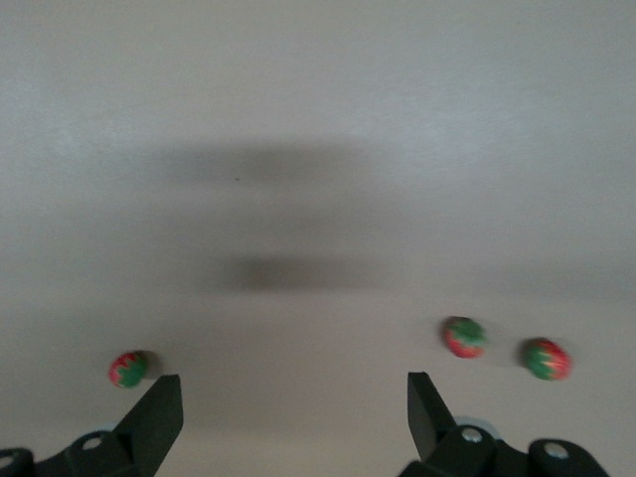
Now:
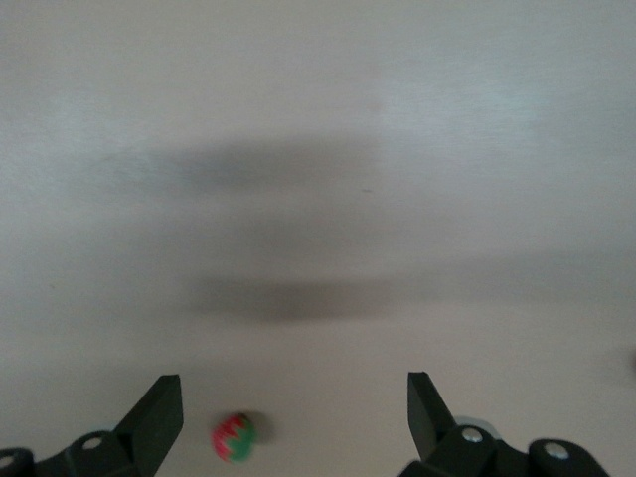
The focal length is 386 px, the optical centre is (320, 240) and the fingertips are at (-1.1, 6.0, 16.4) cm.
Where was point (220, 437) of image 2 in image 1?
[114, 366]
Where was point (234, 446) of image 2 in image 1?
[122, 373]
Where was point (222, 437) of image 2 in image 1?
[115, 366]
